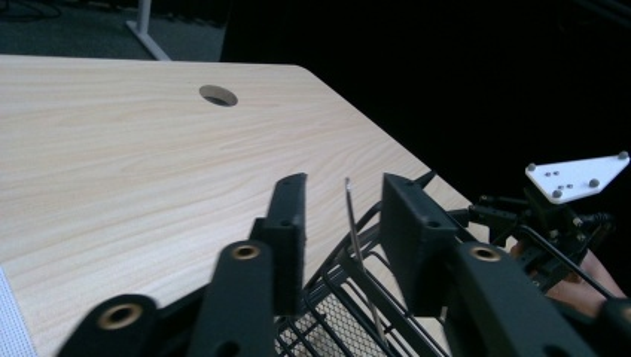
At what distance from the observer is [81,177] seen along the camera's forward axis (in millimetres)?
246

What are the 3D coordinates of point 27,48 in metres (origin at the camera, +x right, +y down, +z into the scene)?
(-1.248, -0.566, 1.391)

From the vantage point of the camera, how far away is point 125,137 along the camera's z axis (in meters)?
0.29

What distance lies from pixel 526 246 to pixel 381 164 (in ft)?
0.69

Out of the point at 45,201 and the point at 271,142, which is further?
the point at 271,142

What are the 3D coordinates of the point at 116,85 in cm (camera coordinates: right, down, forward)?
(-21.5, -10.1, 34.7)

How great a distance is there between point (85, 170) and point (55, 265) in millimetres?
86

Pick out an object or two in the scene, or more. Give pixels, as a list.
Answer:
- thin metal utensil handle (353, 223)

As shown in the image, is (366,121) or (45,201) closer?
(45,201)

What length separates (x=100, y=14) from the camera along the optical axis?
187.6 cm

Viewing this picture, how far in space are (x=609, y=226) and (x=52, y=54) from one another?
1930 mm

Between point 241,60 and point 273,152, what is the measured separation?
1376 millimetres

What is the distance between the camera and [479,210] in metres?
0.36

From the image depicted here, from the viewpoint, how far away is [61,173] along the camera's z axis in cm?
24.0

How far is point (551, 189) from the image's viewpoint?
28.2cm

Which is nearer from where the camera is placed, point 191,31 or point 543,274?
point 543,274

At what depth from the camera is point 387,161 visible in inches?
18.93

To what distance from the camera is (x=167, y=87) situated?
384mm
